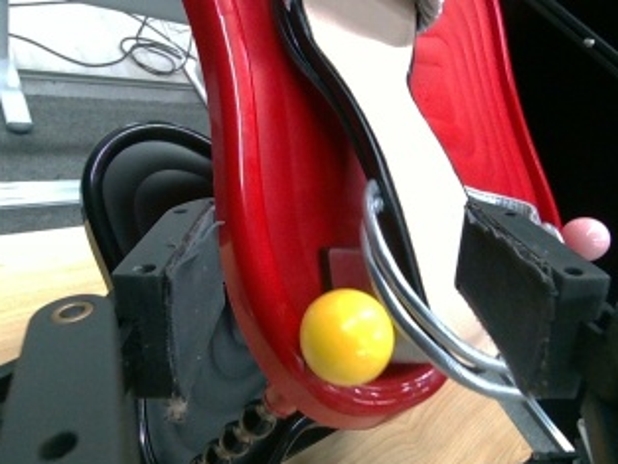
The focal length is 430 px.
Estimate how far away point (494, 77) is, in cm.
32.4
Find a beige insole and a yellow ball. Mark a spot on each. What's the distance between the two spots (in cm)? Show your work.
Beige insole: at (362, 28), depth ~ 19.7 cm
Yellow ball: at (346, 334), depth ~ 13.4 cm
Difference in the image plane ~ 12.7 cm
Depth difference = 19.7 - 13.4 = 6.3 cm
Total distance = sqrt(difference in the image plane**2 + depth difference**2) = sqrt(12.7**2 + 6.3**2) = 14.2 cm
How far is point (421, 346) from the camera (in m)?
0.113
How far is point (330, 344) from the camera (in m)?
0.135
